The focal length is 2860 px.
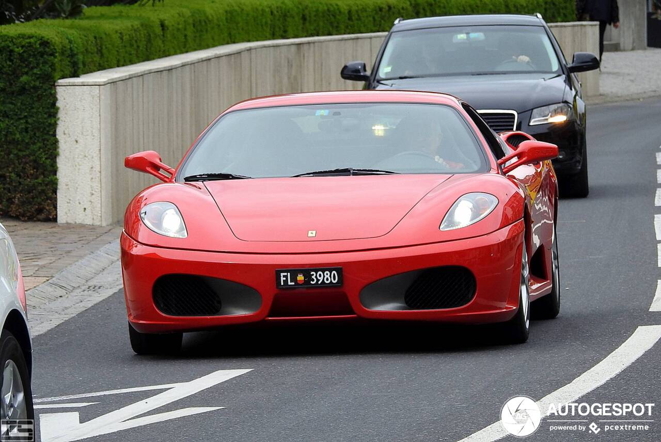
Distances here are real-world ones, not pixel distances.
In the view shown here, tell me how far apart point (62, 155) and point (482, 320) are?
1230cm

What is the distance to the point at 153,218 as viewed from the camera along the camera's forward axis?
1411 centimetres

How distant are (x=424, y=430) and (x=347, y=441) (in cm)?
42

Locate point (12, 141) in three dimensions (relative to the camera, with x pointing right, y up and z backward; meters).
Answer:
(-2.84, 0.71, -25.59)

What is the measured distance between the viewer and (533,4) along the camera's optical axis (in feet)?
200

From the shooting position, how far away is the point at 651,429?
409 inches

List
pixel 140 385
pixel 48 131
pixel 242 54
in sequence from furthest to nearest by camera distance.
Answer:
pixel 242 54
pixel 48 131
pixel 140 385

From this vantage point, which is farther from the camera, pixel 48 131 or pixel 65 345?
pixel 48 131

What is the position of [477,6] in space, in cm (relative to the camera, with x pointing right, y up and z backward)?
(302, 440, -5888)

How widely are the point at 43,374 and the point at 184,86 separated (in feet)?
61.3

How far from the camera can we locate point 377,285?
44.1 ft

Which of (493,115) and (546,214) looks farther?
(493,115)

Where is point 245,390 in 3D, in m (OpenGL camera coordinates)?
(-0.37, -0.73, -12.30)

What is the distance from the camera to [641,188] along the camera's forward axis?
3006 centimetres

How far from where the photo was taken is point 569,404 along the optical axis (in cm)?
1134

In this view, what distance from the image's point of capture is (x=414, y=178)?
577 inches

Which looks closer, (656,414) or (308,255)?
(656,414)

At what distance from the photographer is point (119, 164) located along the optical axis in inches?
1045

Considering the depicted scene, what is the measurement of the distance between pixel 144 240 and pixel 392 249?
130cm

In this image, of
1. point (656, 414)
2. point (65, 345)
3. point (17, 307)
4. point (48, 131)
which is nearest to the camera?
point (17, 307)

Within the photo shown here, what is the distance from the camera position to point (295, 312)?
534 inches

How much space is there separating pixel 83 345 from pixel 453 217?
9.37ft

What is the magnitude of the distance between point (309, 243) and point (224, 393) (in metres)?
1.49
